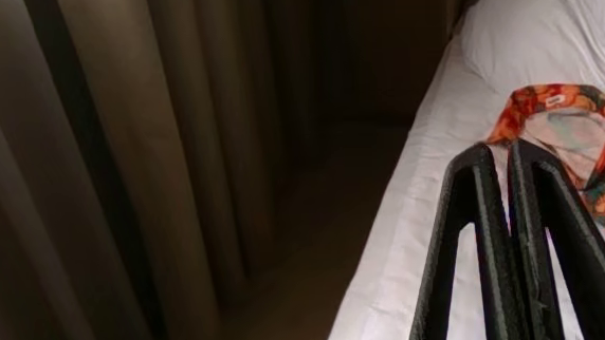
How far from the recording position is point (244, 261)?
186.8cm

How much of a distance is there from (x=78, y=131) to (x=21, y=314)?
28.8 centimetres

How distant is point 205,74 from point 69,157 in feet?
1.145

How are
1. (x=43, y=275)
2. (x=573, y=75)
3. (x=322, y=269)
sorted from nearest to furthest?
(x=43, y=275), (x=573, y=75), (x=322, y=269)

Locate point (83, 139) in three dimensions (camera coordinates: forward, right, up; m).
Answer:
(1.170, -0.336, 0.046)

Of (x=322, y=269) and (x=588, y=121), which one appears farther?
(x=322, y=269)

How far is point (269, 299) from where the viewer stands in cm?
181.4

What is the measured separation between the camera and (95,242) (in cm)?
123.1

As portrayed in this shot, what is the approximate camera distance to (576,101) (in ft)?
3.947

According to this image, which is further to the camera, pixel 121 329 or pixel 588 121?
pixel 121 329

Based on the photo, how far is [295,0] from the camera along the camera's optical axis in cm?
198.2

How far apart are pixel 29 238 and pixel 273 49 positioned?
1.159 metres

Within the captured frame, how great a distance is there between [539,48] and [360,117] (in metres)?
1.143

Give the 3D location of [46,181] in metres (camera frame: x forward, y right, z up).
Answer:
(1.081, -0.361, -0.018)

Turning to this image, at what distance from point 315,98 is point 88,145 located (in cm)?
109.3

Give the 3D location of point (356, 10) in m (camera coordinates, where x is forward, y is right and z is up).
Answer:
(2.228, 0.187, 0.516)

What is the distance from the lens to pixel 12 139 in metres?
1.002

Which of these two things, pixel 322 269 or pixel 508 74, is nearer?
pixel 508 74

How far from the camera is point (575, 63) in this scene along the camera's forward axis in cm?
126.0

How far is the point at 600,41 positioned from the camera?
1229 mm

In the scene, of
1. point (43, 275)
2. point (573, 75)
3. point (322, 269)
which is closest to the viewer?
point (43, 275)

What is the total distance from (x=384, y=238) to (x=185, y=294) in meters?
0.501

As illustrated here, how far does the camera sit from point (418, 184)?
4.029 feet
